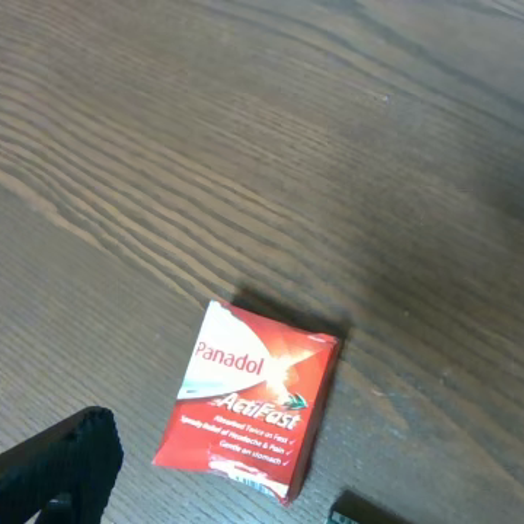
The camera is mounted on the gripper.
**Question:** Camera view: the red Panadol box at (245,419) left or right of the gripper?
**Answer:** left

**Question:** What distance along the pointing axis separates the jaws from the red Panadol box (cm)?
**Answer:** 10.0 cm

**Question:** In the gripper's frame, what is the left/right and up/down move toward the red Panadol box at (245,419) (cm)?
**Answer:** left 4.1 cm; down 9.6 cm

